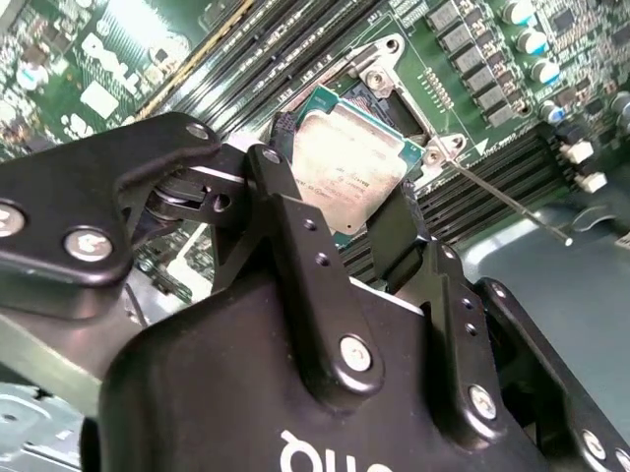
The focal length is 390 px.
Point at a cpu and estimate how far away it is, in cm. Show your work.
Pixel: (346, 162)
Opposite edges: (295, 122), (384, 199)
Size in pixels = √((384 - 295)² + (199 - 122)²) = 118 px
Real size ≈ 4.6 cm
Distance = focal length · real size / size in pixels = 390 · 4.6 / 118 = 15.2 cm
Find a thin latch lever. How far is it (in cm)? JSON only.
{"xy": [512, 203], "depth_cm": 15.3}
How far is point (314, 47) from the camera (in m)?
0.16
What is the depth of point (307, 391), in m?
0.06
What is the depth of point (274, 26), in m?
0.16
